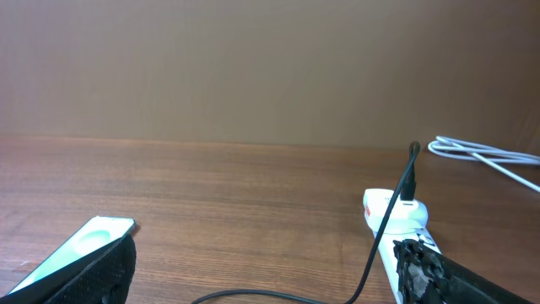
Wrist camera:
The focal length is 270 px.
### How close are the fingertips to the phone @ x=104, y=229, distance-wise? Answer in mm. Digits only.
359

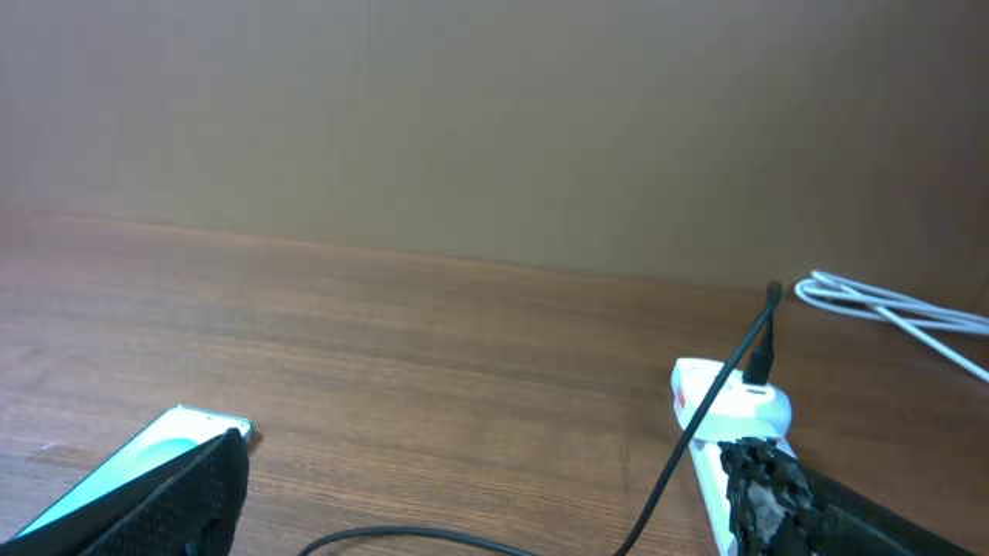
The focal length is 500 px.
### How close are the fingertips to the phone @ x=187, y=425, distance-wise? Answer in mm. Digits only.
327

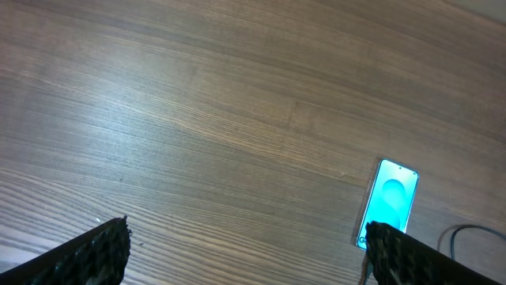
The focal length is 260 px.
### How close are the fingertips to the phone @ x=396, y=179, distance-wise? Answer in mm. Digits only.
393

